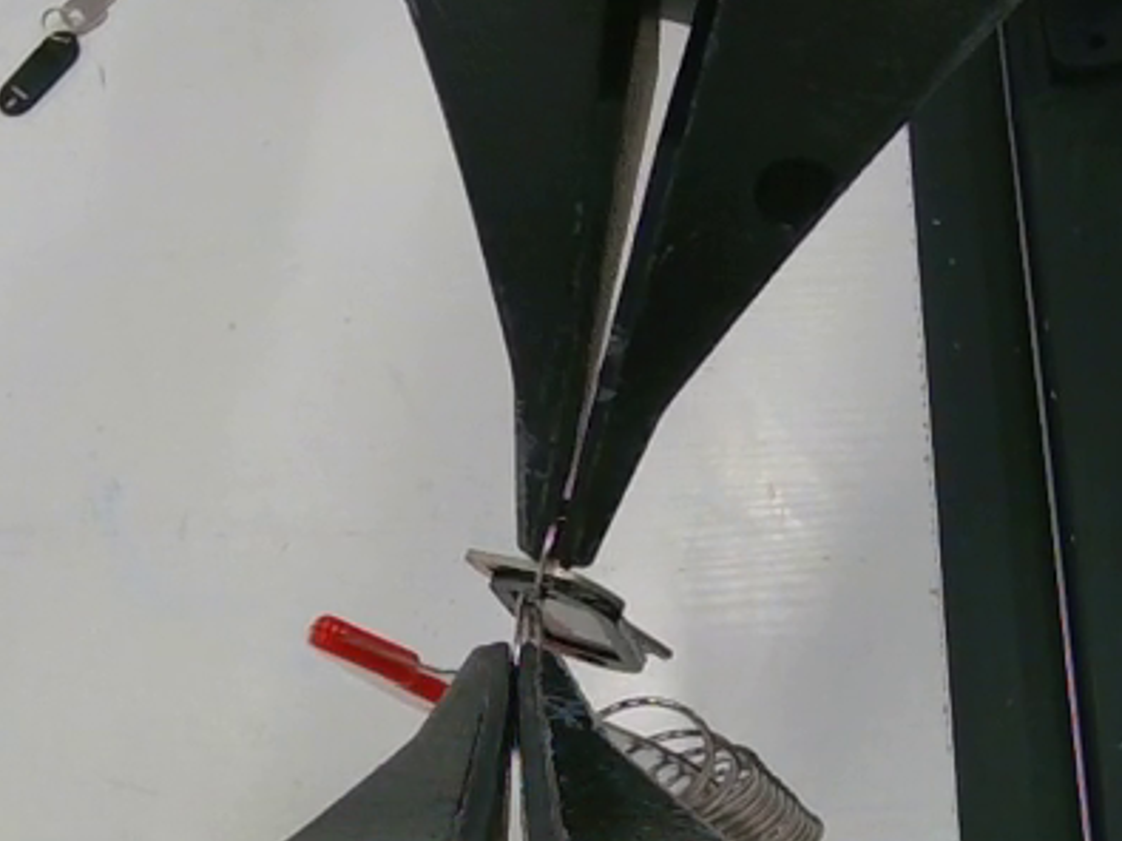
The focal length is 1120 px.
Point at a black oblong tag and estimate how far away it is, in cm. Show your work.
Position in the image: (55, 55)
Opposite edges: (2, 110), (76, 35)
Size in pixels = √((76 - 2)² + (110 - 35)²) = 105 px
Actual size ≈ 4.8 cm
Depth = focal length × actual size / size in pixels = 1120 × 4.8 / 105 = 51.2 cm
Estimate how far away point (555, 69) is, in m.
0.101
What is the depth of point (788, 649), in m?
0.349
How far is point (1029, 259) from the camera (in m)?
0.370
